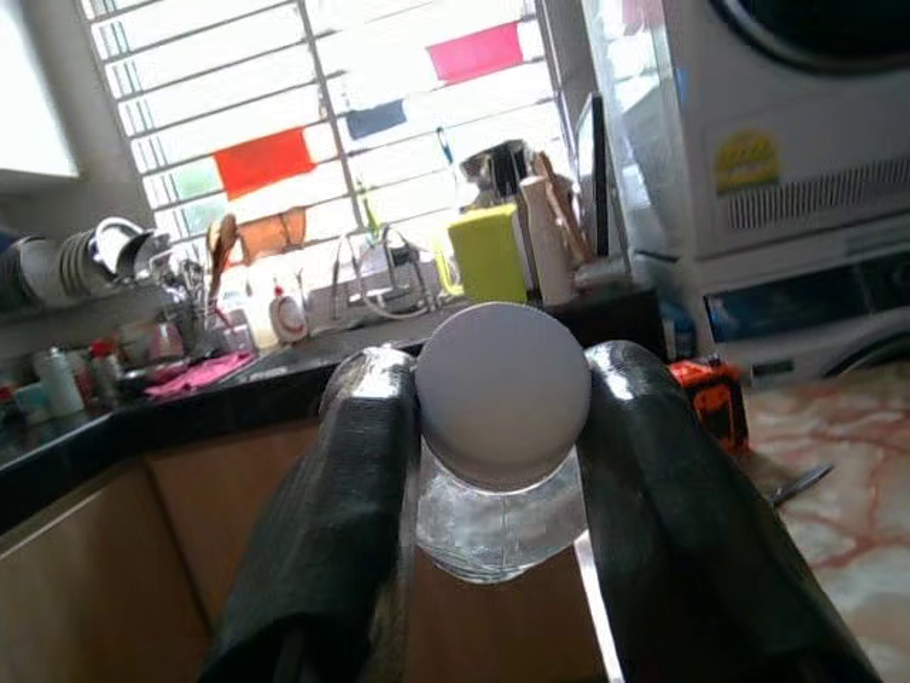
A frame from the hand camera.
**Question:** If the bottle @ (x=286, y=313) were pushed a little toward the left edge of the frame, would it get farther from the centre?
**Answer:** yes

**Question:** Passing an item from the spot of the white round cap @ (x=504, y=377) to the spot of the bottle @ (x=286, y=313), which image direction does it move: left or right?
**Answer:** left

